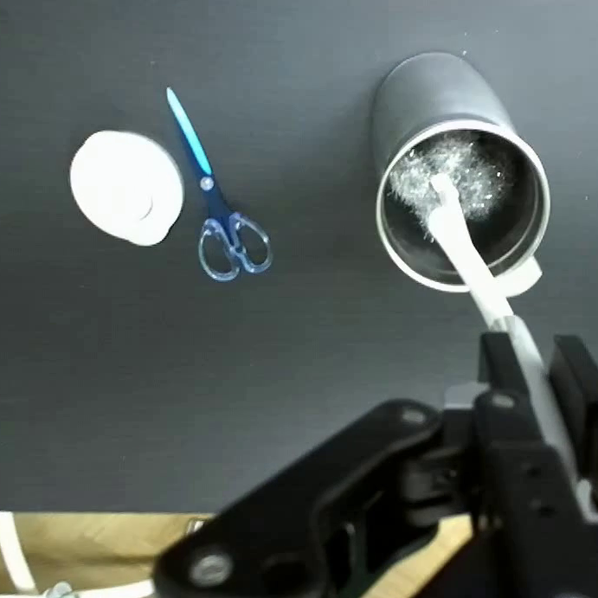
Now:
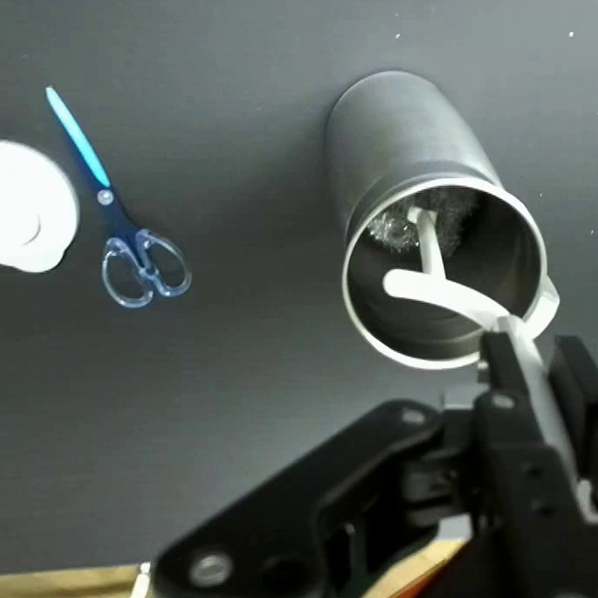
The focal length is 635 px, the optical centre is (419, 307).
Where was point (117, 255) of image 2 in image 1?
[212, 234]
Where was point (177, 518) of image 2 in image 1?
[243, 474]
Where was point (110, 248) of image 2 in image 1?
[207, 228]
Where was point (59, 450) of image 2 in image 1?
[147, 404]
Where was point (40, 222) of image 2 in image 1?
[151, 203]
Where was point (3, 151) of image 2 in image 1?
[126, 140]
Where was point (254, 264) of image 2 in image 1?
[327, 248]
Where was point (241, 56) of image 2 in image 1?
[329, 67]
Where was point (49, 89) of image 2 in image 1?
[169, 89]
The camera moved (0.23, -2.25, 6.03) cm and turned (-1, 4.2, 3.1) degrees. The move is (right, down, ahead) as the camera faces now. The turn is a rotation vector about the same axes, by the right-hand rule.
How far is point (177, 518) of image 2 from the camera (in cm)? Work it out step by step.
Match in image 1: (243, 474)
Lens distortion: small
Corrected for the turn = (243, 474) rotated by (1, -4.2, -3.1) degrees = (202, 477)
Parallax in y = 477 − 518 = -41 px
Pixels from centre = 477 − 307 = 170 px
Depth = (focal length × move down − pixels from centre × move ahead) / parallax = (635 × (-2.25) − 170 × 6.03) / (-41) = (-1428.75 − 1025.1) / (-41) = -2453.85 / (-41) = 59.8 cm
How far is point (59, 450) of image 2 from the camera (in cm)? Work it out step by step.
Match in image 1: (147, 404)
Lens distortion: small
Corrected for the turn = (147, 404) rotated by (1, -4.2, -3.1) degrees = (97, 412)
Parallax in x = 97 − 59 = 38 px
Pixels from centre = 97 − 419 = -322 px
Depth = (focal length × move right − pixels from centre × move ahead) / parallax = (635 × 0.23 − (-322) × 6.03) / 38 = (146.05 − (-1941.66)) / 38 = 2087.71 / 38 = 54.9 cm
